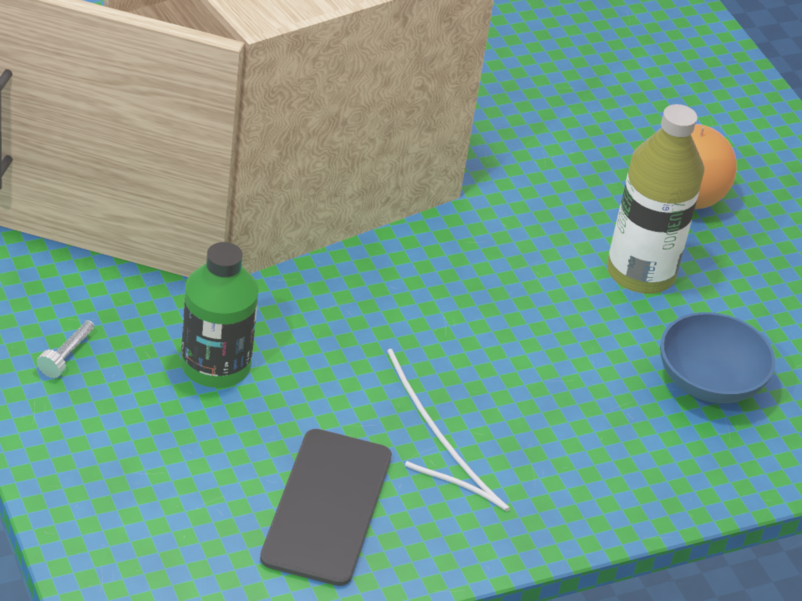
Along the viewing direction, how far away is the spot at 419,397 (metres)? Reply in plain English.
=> Somewhere near 2.01 meters.
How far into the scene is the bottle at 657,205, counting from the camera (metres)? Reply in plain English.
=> That's 2.07 meters.
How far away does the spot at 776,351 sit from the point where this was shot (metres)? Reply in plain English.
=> Depth: 2.11 meters.
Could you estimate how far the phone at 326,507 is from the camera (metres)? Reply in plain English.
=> I'd say 1.90 meters.
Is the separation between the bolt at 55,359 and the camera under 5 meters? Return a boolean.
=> True
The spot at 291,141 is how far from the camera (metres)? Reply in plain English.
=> 2.02 meters.
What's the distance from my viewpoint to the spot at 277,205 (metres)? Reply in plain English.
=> 2.06 meters.
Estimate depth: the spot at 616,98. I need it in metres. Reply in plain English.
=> It's roughly 2.36 meters from the lens.
